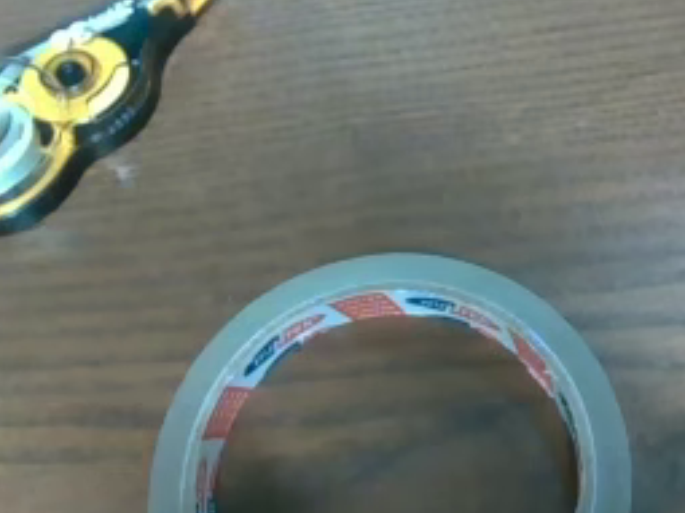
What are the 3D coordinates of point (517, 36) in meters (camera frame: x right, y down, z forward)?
(0.046, -0.058, 0.229)

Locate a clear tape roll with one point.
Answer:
(390, 492)

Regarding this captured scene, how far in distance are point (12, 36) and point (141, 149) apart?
2.44 inches

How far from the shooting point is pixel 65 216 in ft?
0.741

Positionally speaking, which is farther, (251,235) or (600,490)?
(251,235)

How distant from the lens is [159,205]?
222 millimetres

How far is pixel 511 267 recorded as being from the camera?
197mm

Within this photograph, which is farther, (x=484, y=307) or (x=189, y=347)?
(x=189, y=347)

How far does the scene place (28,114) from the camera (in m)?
0.230

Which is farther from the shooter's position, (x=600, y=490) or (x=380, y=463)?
(x=380, y=463)

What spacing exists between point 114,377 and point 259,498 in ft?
0.150

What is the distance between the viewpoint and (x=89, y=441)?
0.639ft

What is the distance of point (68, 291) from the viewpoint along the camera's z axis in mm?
215

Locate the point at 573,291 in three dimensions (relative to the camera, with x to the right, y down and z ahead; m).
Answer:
(0.052, 0.008, 0.191)

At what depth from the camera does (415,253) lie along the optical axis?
0.666 ft

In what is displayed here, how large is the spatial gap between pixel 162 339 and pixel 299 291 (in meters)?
0.037

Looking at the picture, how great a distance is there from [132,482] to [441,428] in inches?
2.64

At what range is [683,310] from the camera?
0.605 feet
